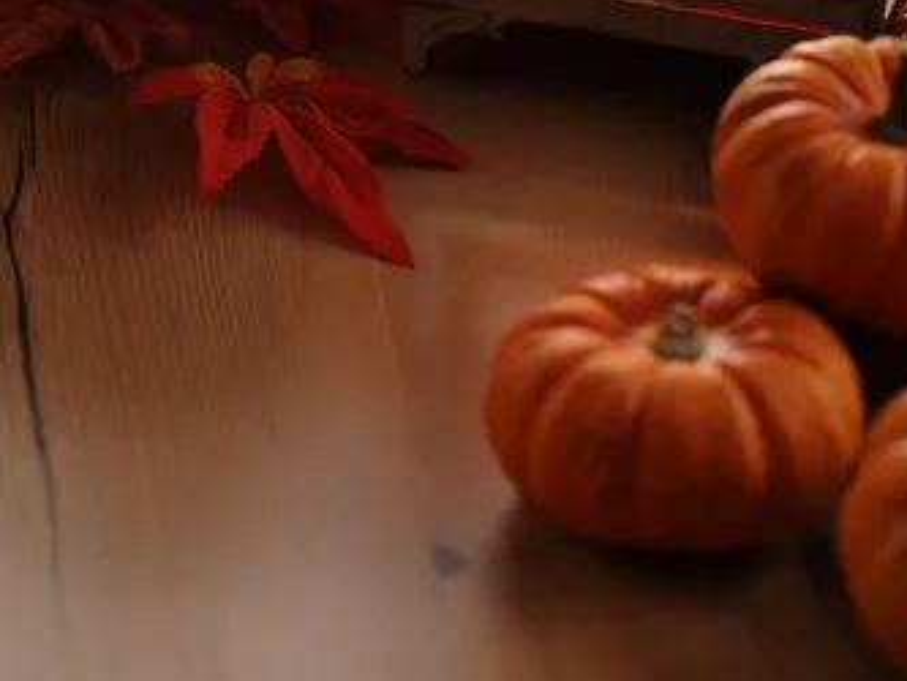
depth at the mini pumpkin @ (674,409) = 0.819 m.
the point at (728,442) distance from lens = 0.819 m.
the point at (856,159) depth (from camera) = 0.864 m.
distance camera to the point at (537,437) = 0.830 m.
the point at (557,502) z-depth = 0.835 m.
